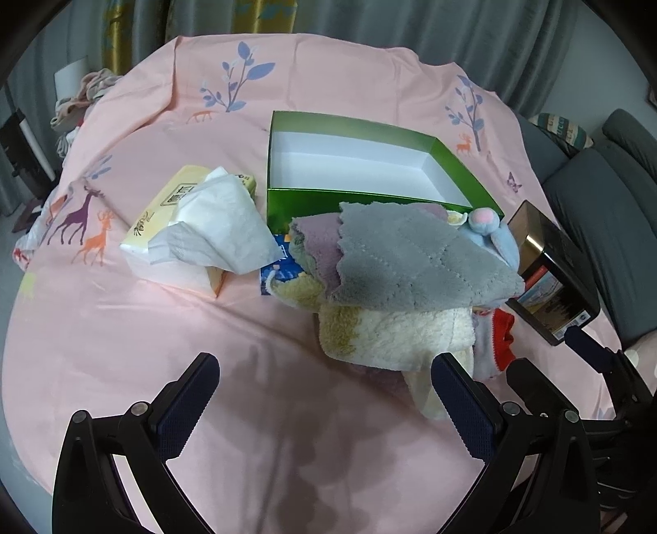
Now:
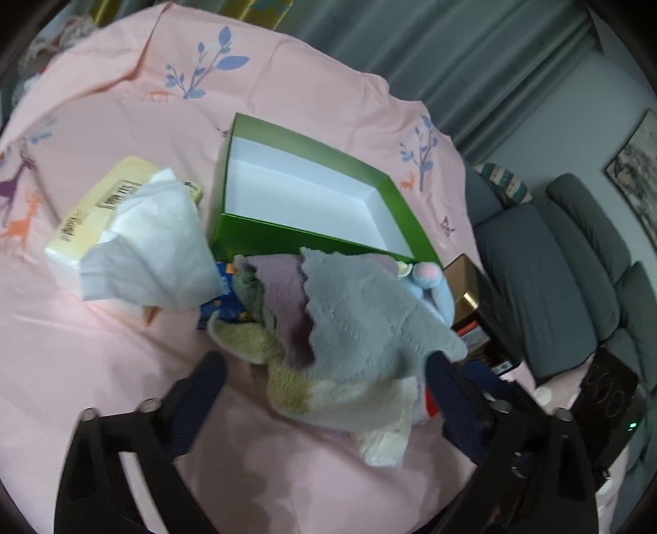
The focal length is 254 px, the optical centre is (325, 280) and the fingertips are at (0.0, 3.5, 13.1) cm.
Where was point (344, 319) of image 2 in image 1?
[375, 250]
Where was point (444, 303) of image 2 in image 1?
[505, 248]
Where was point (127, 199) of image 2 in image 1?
[186, 195]
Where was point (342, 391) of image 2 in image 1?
[385, 326]
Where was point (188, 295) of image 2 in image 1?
[247, 261]
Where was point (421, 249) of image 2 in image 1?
[480, 200]
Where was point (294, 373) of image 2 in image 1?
[337, 310]
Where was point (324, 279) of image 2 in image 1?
[359, 222]
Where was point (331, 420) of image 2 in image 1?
[378, 359]
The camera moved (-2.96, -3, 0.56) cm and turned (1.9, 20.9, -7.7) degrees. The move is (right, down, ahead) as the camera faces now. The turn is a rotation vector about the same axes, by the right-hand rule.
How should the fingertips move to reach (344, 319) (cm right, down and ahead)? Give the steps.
Match in image 1: (375, 250)
Lens distortion: small
Without the rotation = (375, 250) rotated by (-1.9, -20.9, 7.7) degrees = (285, 259)
Disparity in y = 259 - 319 = -60 px
Pixels from centre = 259 - 280 = -21 px
Depth = (focal length * move down - pixels from centre * move ahead) / disparity = (254 * (-3) - (-21) * 0.56) / (-60) = (-762 - (-11.76)) / (-60) = -750.24 / (-60) = 12.5 cm
Right of the camera = (x - centre x) * depth / focal length = (344 - 325) * 12.5 / 254 = 0.9 cm
Down from the camera = (y - centre y) * depth / focal length = (319 - 280) * 12.5 / 254 = 1.9 cm
From the fingertips = (right, down, depth) - fingertips = (0.9, 1.9, 12.5) - (0.0, 3.5, 13.1) = (0.9, -1.6, -0.6) cm
Between the fingers? maybe
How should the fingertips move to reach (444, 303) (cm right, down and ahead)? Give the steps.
Match in image 1: (505, 248)
Lens distortion: too large to triangulate
Estimated depth ~ 24.2 cm
Right of the camera ~ 12.2 cm
Down from the camera ~ 2.4 cm
From the fingertips = (right, down, depth) - fingertips = (12.2, 2.4, 24.2) - (0.0, 3.5, 13.1) = (12.2, -1.1, 11.1) cm
Between the fingers? no
